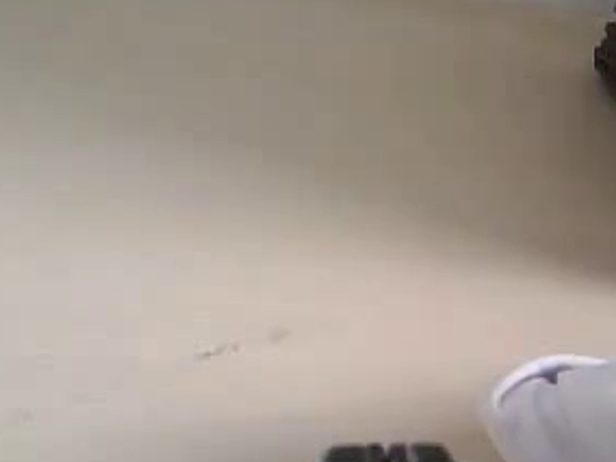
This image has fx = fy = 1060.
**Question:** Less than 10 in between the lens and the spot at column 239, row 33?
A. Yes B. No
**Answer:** B

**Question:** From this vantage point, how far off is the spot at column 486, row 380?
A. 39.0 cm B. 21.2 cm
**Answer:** A

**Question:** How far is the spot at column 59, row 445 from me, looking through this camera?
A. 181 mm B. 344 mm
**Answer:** B

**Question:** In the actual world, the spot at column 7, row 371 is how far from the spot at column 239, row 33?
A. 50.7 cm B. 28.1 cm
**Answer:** B

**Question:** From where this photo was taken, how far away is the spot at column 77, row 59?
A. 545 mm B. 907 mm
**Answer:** A

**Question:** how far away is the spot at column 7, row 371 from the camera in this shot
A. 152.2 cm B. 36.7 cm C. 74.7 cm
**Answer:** B

